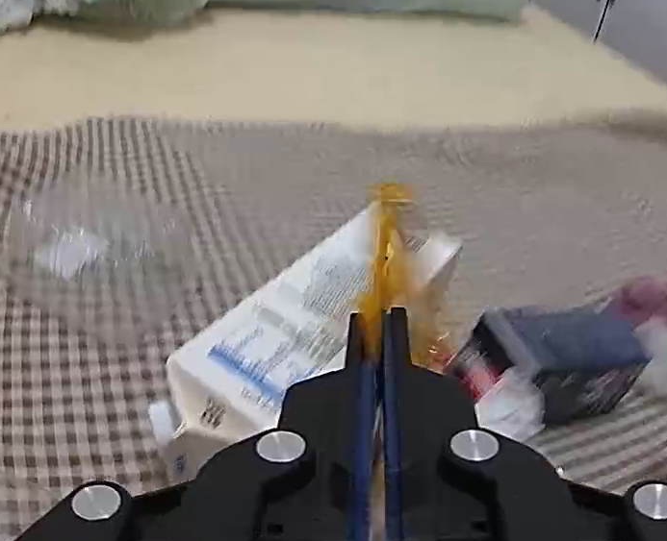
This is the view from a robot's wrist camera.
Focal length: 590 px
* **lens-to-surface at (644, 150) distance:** 31.8 in.
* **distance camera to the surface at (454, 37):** 43.8 in.
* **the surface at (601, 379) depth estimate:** 14.2 in.
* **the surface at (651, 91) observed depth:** 42.1 in.
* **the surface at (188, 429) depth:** 9.7 in.
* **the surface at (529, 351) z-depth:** 13.4 in.
